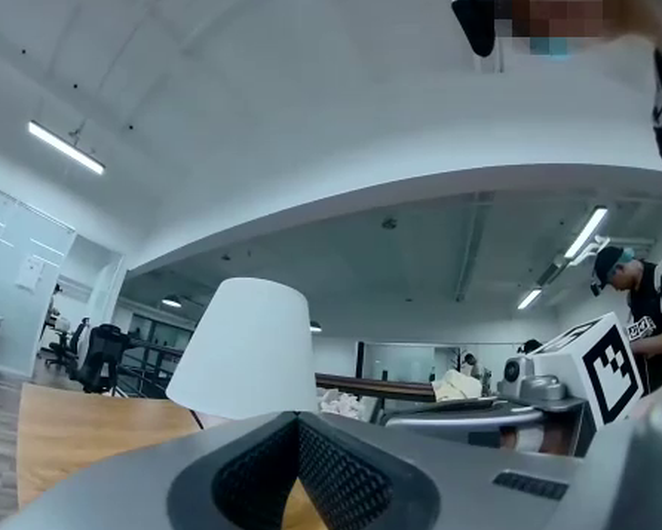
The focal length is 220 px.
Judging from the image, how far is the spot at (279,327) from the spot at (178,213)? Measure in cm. 354 centimetres
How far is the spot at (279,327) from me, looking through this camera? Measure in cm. 23 centimetres
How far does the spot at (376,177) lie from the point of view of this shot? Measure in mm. 1475 millimetres
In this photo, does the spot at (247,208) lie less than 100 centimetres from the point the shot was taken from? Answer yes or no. No
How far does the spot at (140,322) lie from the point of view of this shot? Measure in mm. 4952 millimetres
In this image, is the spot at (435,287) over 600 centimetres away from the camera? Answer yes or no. No
